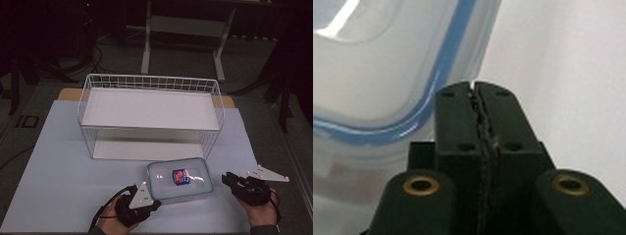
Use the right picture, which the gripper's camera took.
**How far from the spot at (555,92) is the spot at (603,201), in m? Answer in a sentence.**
The actual distance between the spot at (603,201) and the spot at (555,92) is close to 0.118 m.

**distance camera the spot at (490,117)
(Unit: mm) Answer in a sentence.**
From where the picture was taken, the spot at (490,117) is about 94 mm away.

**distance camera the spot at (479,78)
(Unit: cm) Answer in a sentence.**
The distance from the camera to the spot at (479,78) is 18.4 cm.

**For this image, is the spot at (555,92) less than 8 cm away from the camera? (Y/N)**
N.

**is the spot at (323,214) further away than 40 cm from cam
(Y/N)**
N.

